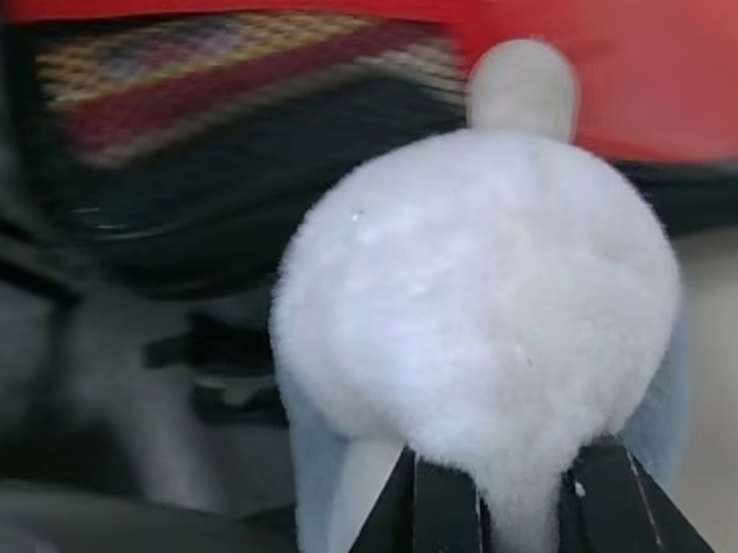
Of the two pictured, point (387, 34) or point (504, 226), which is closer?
point (504, 226)

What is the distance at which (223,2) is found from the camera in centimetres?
22.1

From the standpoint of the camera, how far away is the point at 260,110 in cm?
20.8

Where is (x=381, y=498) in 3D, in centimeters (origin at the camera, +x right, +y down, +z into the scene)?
(0.1, 2.1, 7.4)

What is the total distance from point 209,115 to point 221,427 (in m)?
0.76

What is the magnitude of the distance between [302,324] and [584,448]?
0.113 ft

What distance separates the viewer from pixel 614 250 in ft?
0.28

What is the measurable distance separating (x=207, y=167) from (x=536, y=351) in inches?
5.72

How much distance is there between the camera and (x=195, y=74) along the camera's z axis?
213mm

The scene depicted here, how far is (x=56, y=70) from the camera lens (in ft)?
0.71

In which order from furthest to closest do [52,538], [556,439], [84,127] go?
[52,538]
[84,127]
[556,439]

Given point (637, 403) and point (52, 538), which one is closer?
point (637, 403)

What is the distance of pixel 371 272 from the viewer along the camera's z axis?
0.08 metres

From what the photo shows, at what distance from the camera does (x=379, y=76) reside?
21.1 centimetres

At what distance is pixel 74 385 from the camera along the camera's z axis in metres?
0.95

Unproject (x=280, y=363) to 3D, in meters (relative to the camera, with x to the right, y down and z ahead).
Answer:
(-0.011, 0.011, 0.097)

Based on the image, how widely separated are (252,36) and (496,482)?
0.561 feet
